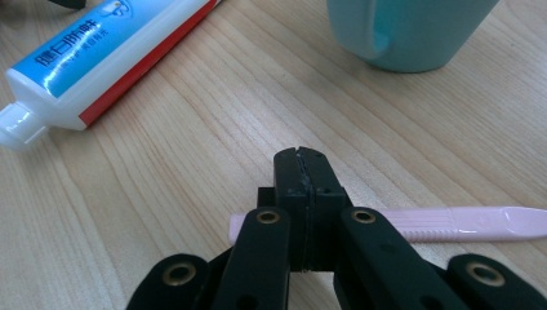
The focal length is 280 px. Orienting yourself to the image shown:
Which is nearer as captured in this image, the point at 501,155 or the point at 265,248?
the point at 265,248

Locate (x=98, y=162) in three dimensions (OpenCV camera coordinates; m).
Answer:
(-0.086, 0.004, 0.138)

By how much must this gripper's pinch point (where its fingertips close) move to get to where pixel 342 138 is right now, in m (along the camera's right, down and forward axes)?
(0.024, -0.014, 0.019)

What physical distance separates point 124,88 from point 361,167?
12.7 centimetres

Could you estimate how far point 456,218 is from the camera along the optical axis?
105 mm

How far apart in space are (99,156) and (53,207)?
0.03m

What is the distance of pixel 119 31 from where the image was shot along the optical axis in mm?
136

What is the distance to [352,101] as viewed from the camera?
0.14 meters

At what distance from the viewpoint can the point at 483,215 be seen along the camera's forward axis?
0.342ft

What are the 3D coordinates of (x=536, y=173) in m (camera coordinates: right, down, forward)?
(0.109, 0.008, 0.115)

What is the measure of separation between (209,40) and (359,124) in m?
0.10

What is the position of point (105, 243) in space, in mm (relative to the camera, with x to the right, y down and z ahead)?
(-72, 38, 119)

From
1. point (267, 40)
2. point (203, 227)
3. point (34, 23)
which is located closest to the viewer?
point (203, 227)

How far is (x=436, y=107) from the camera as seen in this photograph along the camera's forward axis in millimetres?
133

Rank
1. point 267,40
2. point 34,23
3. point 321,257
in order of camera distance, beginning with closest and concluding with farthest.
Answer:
point 321,257 → point 267,40 → point 34,23

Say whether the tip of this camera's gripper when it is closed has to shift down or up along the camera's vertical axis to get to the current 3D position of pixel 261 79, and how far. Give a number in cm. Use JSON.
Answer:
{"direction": "up", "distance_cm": 4.7}

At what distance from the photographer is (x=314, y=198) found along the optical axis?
0.07m

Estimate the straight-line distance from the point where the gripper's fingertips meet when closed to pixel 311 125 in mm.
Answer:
32

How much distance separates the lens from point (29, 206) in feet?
0.43

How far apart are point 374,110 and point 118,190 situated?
0.13 metres

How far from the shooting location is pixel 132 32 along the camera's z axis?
139 mm

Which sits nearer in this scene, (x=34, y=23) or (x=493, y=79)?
(x=493, y=79)

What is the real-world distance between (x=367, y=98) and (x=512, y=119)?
0.07 meters

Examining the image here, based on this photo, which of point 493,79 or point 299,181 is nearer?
point 299,181

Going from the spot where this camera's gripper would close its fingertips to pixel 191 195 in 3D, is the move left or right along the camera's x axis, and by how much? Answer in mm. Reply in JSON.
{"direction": "left", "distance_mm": 45}

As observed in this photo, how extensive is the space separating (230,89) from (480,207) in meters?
0.12

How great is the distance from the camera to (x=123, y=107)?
15.2 cm
